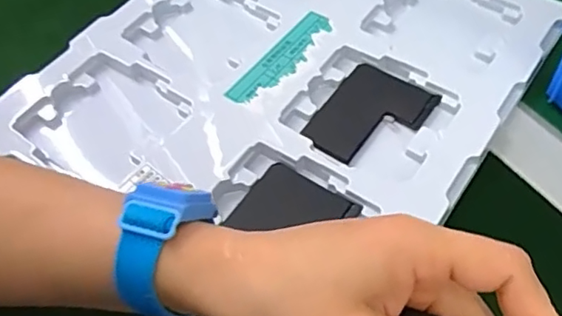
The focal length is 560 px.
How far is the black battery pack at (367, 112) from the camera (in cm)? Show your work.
Edges: (402, 79), (334, 158)
Actual size: about 6.8 cm
Apparent size = sqrt((402 - 334)^2 + (158 - 79)^2) = 104 px
Distance from the camera = focal length * actual size / apparent size = 560 * 6.8 / 104 = 36.6 cm
